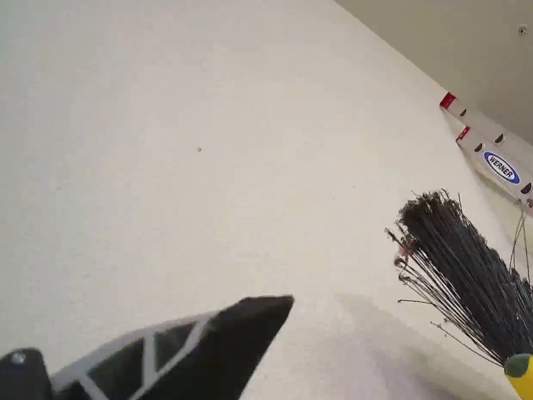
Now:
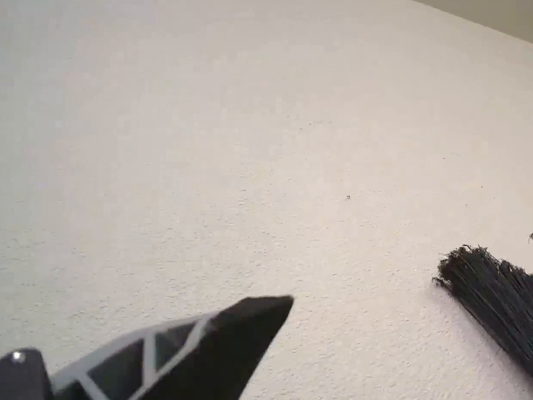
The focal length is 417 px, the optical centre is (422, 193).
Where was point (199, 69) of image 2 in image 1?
out of view
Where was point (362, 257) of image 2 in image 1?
[195, 222]
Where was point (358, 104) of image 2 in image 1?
[243, 65]
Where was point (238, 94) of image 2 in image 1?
[108, 7]
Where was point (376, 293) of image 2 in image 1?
[201, 268]
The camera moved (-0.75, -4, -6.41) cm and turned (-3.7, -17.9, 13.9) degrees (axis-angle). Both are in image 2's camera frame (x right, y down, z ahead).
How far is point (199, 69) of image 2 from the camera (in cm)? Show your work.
Match in image 1: out of view, so can't triangulate
Depth ≈ 74.9 cm
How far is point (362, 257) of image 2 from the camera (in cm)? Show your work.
Match in image 1: (195, 222)
Lens distortion: too large to triangulate
Depth ≈ 51.2 cm
